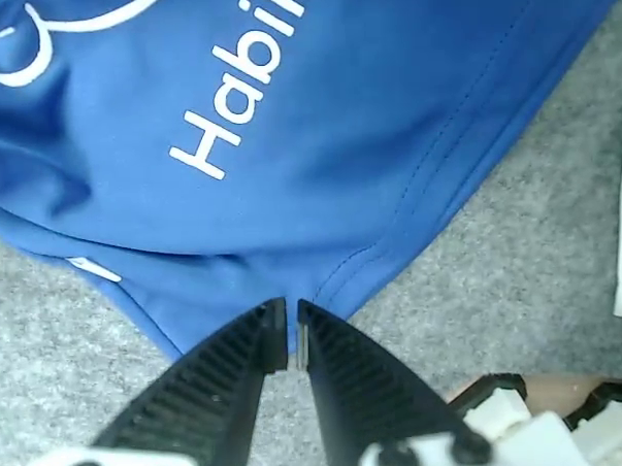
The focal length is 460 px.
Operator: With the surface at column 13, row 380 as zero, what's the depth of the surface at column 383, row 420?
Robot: -0.107 metres.
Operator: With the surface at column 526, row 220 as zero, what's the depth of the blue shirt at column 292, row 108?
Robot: -0.023 metres.
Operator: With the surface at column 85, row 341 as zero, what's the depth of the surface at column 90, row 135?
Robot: -0.037 metres.
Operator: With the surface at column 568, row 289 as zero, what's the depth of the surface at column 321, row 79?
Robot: -0.039 metres.
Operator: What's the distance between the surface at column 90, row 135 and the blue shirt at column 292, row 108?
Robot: 0.066 metres.
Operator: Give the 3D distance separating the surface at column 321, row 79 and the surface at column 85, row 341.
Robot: 0.137 metres.
